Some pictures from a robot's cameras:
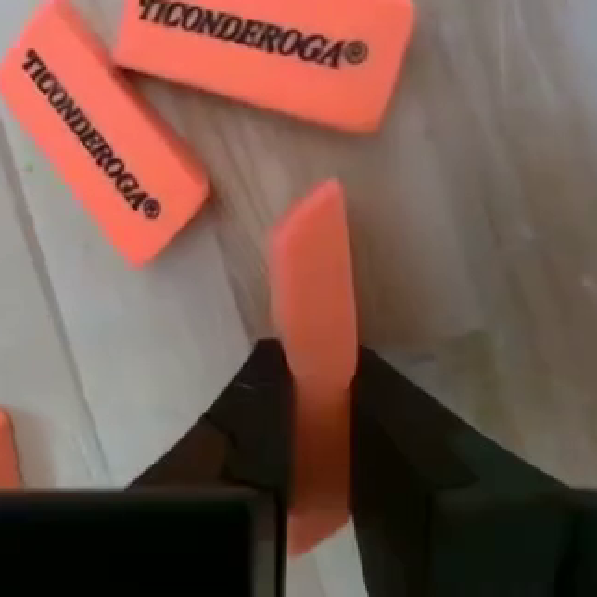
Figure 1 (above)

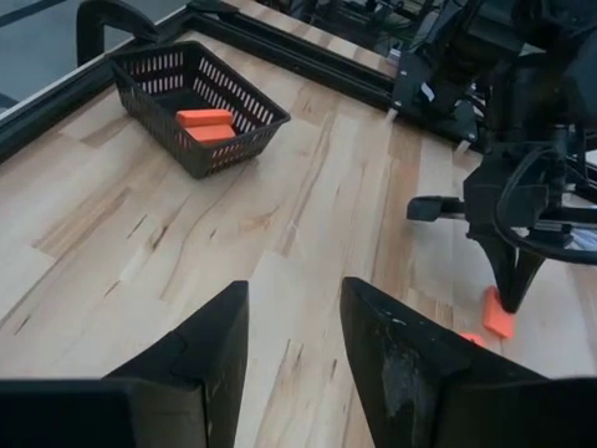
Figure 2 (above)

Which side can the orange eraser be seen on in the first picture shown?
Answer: left
